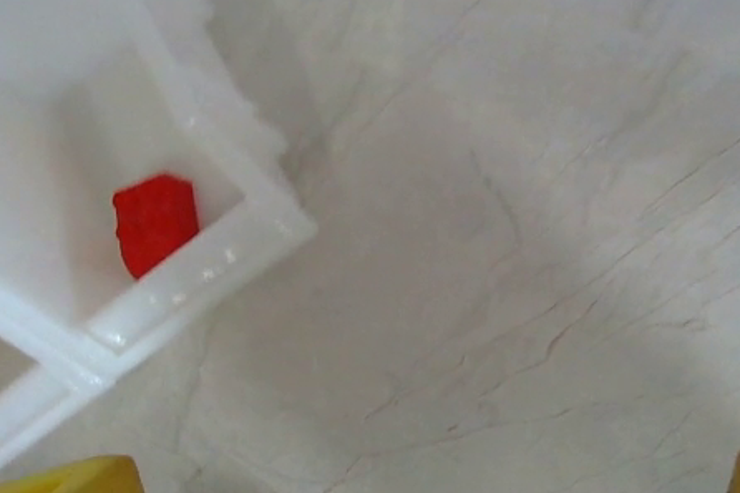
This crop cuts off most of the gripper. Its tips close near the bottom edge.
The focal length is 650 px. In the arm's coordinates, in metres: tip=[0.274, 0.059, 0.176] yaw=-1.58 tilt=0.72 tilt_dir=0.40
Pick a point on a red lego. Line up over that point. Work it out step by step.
Red lego: at (156, 208)
Going straight down, the gripper lands at: (581, 413)
Error right in the image ≈ -0.183 m
Error up in the image ≈ 0.092 m
Image right, in the arm's axes = (cos(yaw), sin(yaw)) = (cos(-1.58), sin(-1.58)) = (-0.009, -1.000)
Image up, in the arm's axes = (-sin(yaw), cos(yaw)) = (1.000, -0.009)
Move = error right * image right + error up * image up = -0.183 * (-0.009, -1.000) + 0.092 * (1.000, -0.009) = (0.094, 0.182) m
Goal = tip + move = (0.274, 0.059) + (0.094, 0.182) = (0.368, 0.241) m
Distance to move = sqrt(0.094^2 + 0.182^2) = 0.205 m
Lined up to begin with (within 0.02 m)? 0.205 >= 0.02, so no
